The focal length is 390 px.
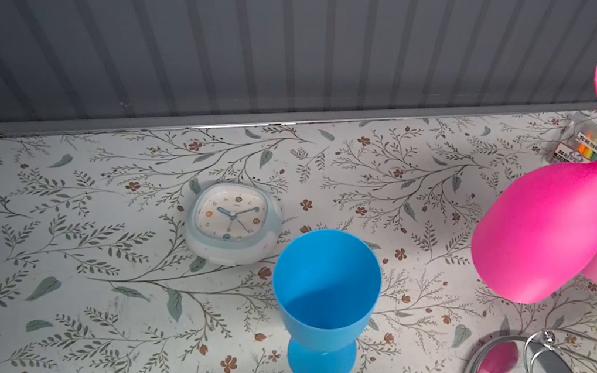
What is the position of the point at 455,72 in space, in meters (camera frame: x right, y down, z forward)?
(0.266, -0.181, 0.655)

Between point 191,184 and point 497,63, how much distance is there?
516 mm

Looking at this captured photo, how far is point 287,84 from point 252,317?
34.5 cm

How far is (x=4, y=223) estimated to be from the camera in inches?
21.40

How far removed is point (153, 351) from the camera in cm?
44.4

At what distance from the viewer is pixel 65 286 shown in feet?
1.617

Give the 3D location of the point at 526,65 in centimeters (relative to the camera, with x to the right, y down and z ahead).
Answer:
(40.2, -20.3, 65.5)

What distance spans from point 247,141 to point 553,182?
1.508 feet

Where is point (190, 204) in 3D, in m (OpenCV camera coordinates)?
(-0.128, 0.025, 0.556)

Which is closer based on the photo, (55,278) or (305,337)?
(305,337)

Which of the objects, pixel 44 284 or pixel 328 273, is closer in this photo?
pixel 328 273

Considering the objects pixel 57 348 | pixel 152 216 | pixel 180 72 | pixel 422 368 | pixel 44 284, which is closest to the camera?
pixel 422 368

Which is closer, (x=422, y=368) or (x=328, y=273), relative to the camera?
(x=328, y=273)

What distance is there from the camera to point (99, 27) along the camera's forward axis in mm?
579

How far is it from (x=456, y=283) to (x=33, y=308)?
0.467 meters

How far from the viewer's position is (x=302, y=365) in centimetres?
41.9

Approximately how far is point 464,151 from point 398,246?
0.217m

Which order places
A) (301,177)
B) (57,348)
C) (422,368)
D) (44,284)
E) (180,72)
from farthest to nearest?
(180,72) → (301,177) → (44,284) → (57,348) → (422,368)

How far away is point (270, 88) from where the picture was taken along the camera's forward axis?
0.658 m

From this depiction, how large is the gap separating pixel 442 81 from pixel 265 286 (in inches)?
17.31

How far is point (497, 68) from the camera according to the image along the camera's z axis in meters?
0.654

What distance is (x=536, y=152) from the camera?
0.612m

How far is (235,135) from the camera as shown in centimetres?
63.0
